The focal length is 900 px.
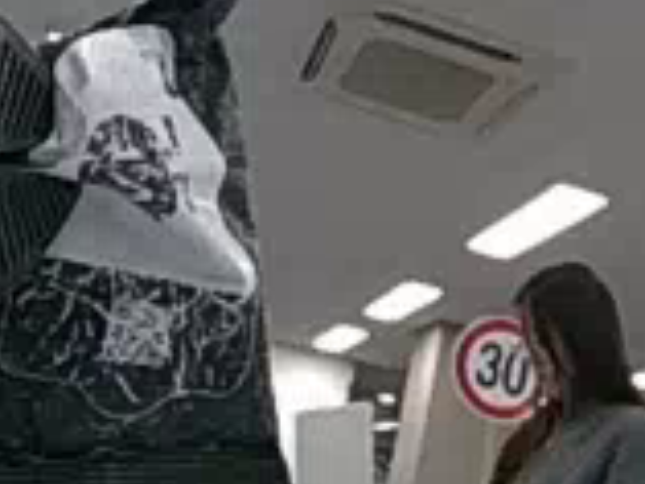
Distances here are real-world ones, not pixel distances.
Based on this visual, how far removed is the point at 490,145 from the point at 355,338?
3.854 meters

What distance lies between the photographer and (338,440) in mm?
1403

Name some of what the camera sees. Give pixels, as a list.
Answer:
- packet (141, 342)

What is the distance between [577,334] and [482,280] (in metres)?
4.197

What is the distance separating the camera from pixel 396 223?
5128 millimetres

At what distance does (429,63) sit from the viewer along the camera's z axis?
3.493 metres

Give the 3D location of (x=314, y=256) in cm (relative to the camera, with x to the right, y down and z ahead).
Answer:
(-5.1, 8.4, 595.6)

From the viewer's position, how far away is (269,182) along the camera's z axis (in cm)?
498.7

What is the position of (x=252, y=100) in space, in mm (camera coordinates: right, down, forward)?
(-323, -664, 4127)

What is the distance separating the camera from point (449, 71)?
138.03 inches

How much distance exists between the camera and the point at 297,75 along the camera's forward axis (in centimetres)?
381.4

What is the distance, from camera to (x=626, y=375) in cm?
174.0

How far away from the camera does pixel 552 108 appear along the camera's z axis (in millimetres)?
3609
